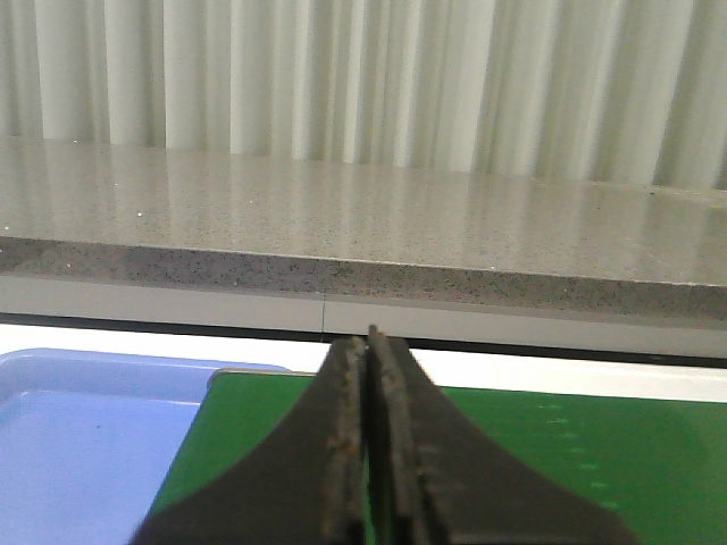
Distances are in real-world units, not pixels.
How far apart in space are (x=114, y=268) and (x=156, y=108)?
0.712 metres

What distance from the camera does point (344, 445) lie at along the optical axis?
0.078 m

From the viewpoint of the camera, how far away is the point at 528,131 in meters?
1.184

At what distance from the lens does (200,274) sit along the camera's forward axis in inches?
22.63

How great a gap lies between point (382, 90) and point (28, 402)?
92.1 cm

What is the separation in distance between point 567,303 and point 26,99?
3.766 ft

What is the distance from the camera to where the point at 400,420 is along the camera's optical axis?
8.4 centimetres

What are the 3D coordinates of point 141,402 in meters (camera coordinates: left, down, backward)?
(0.185, 0.129, -0.465)

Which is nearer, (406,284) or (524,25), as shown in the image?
(406,284)

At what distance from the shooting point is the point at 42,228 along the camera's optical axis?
1.953 ft

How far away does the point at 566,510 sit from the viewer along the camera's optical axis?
2.39 inches

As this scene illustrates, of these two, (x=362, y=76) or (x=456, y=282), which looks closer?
(x=456, y=282)

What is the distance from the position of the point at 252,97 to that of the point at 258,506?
116.7 cm

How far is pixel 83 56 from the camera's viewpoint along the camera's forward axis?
3.785ft

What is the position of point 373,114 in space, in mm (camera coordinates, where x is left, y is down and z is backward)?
(-19, -286, -1198)

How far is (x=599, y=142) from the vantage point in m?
1.200

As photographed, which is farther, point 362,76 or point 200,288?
point 362,76

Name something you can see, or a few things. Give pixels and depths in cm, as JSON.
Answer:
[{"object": "light blue tray", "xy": [78, 433], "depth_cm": 42.3}]
